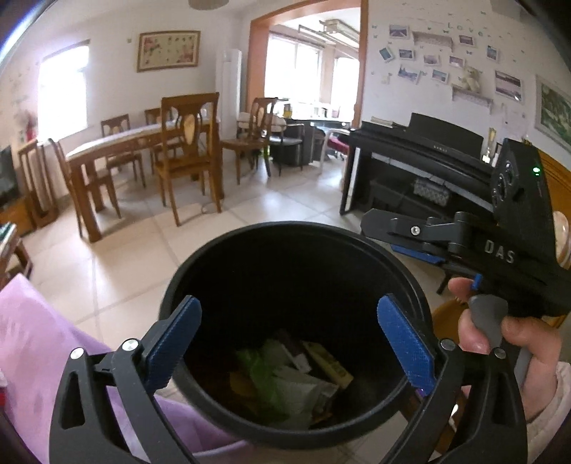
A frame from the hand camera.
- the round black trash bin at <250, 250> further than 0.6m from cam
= nope
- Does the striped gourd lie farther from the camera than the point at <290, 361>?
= no striped gourd in view
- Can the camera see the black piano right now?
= yep
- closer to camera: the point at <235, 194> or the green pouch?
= green pouch
